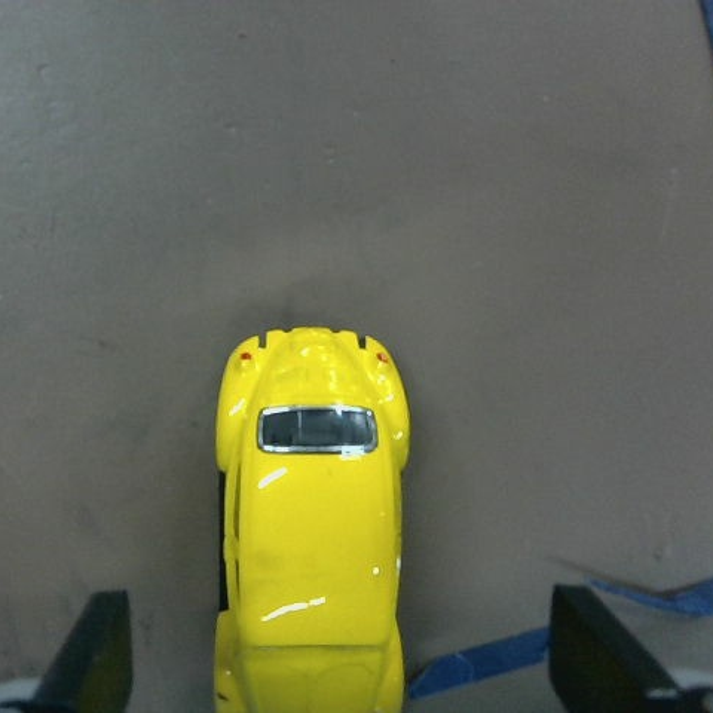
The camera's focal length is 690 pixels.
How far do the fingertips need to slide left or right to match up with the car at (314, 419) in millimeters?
left 6 mm
